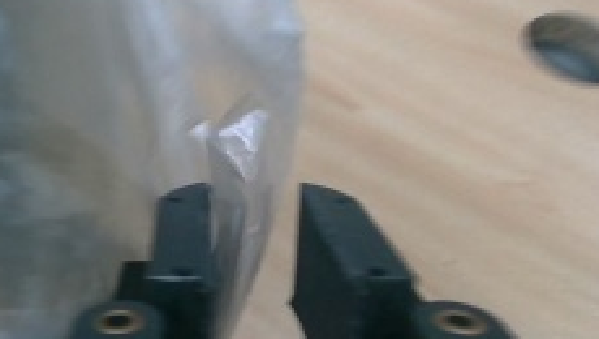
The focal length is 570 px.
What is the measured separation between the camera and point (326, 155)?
9.12 inches

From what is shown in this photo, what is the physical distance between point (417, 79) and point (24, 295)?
0.187 m

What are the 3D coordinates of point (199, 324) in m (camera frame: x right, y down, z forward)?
(-0.013, 0.020, 0.073)

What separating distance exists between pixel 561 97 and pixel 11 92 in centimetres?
23.1

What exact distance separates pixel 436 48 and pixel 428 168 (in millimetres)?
72

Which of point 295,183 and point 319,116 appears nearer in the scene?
point 295,183

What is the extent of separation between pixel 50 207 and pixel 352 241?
0.136 meters

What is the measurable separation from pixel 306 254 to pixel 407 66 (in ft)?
0.621

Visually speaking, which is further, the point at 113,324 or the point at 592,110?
the point at 592,110

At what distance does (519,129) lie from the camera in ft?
0.843

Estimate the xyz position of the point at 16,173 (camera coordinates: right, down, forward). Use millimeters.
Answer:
(-100, 1, 188)

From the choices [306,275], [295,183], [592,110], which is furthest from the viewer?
[592,110]

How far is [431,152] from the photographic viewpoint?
0.791 ft

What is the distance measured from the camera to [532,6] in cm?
30.9

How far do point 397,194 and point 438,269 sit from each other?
0.033 meters

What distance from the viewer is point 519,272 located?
21.4 cm

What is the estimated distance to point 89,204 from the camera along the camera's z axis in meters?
0.185

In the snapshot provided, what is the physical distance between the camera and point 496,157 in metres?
0.245

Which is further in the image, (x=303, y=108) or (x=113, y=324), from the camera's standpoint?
(x=303, y=108)

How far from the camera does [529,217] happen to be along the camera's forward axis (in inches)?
9.04

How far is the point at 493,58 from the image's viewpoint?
28.2cm

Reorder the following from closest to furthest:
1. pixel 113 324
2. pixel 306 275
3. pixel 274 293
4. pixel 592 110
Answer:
pixel 113 324 → pixel 306 275 → pixel 274 293 → pixel 592 110

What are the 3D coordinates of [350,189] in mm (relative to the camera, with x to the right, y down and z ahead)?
(18, 8, 224)
